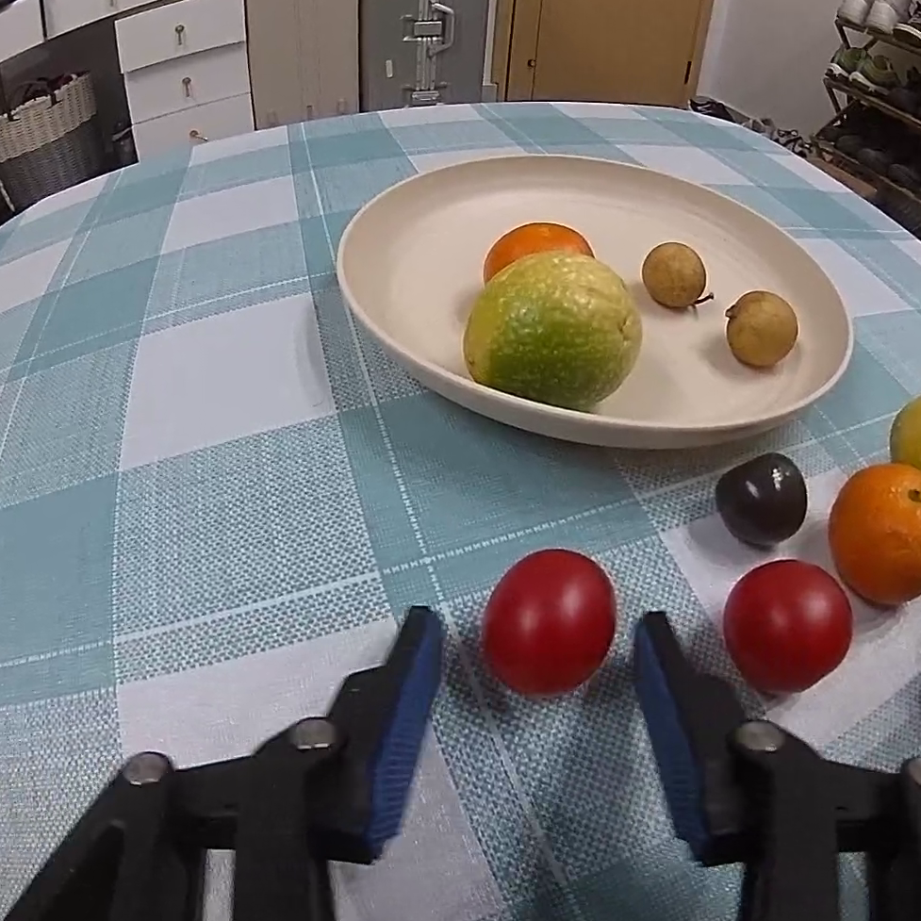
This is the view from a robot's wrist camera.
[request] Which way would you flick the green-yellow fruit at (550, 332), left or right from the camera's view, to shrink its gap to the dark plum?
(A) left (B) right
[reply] B
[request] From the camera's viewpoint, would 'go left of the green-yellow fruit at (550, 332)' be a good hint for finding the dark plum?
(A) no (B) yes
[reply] A
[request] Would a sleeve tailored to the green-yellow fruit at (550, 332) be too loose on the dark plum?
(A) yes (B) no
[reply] A
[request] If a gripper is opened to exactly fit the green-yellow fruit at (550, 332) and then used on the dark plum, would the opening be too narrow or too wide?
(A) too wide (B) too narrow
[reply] A
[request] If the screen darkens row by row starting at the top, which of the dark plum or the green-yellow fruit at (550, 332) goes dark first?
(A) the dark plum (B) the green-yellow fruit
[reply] B
